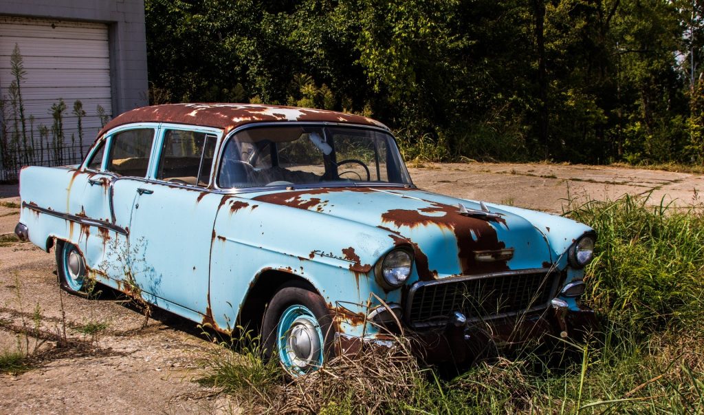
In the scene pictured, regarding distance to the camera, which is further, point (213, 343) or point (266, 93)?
point (266, 93)

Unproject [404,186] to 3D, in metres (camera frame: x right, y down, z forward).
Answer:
(0.37, -0.15, 5.04)

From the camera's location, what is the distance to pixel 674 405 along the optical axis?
299 cm

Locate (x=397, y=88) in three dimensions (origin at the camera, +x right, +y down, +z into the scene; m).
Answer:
(0.95, -2.46, 14.87)

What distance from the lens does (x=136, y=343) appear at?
456cm

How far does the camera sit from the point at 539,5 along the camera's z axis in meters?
19.1

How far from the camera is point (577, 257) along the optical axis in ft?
13.8

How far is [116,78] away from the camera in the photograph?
14133mm

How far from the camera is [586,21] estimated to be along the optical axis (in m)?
23.9

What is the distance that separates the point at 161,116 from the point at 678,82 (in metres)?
40.2

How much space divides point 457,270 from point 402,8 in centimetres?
1133

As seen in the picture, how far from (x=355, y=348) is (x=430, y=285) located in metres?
0.49

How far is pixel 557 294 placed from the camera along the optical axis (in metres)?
4.14

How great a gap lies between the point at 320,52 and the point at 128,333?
1306 centimetres

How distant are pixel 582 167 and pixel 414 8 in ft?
15.1

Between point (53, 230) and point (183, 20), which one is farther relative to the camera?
point (183, 20)

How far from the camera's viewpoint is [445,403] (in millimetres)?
3199

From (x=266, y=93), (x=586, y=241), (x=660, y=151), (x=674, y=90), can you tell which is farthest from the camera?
(x=674, y=90)

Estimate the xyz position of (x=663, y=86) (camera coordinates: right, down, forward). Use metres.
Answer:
(16.55, -6.42, 38.09)

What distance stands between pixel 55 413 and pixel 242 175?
175 centimetres

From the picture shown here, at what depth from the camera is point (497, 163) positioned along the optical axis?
13688 millimetres

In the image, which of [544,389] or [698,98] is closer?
[544,389]

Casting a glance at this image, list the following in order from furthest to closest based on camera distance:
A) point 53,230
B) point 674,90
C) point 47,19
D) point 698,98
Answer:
point 674,90 > point 698,98 > point 47,19 > point 53,230
